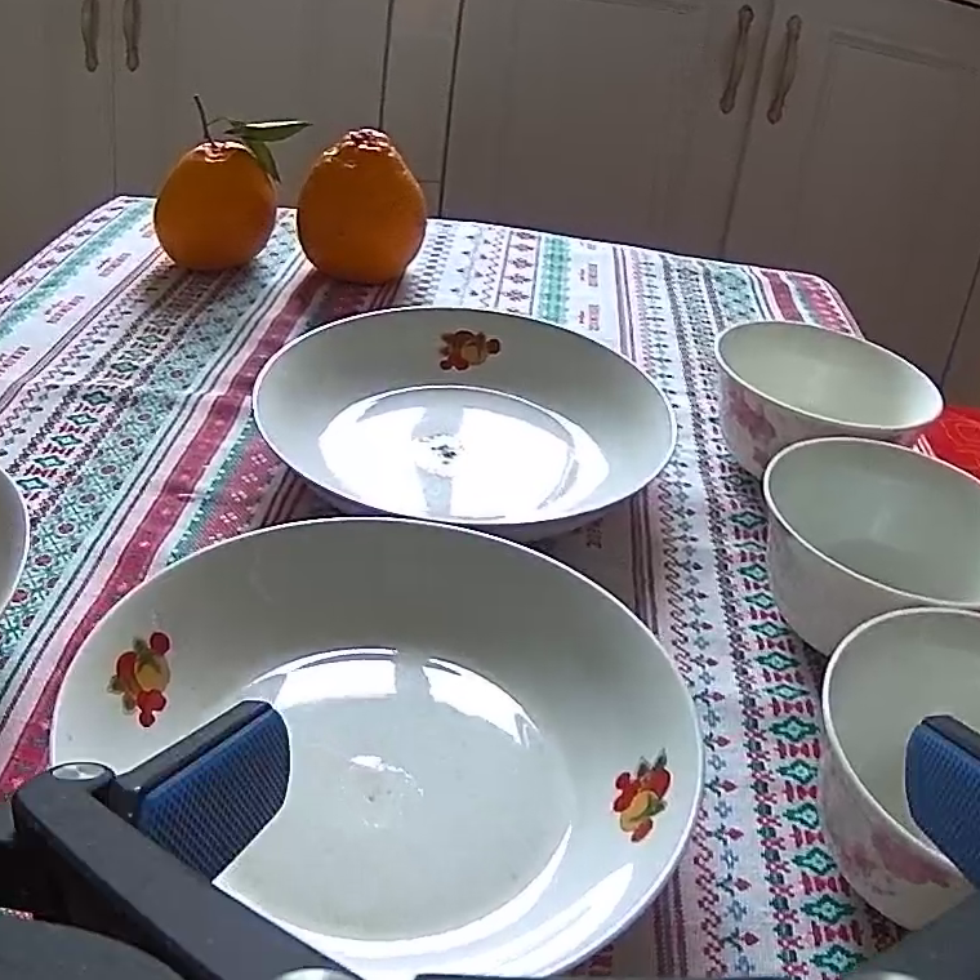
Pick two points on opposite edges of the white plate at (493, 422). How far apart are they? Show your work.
Physical size ≈ 17.8 cm
Edge pixels: (257, 384), (670, 451)
Size in the image = √((670 - 257)² + (451 - 384)²) = 418 px
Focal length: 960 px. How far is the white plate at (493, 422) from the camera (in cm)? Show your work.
Distance = focal length · physical size / size in the image = 960 · 17.8 / 418 = 40.9 cm
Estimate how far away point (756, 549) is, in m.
0.398
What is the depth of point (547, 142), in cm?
115.3
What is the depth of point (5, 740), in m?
0.249
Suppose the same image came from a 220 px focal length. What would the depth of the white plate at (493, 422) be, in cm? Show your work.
Distance = focal length · physical size / size in the image = 220 · 17.8 / 418 = 9.4 cm
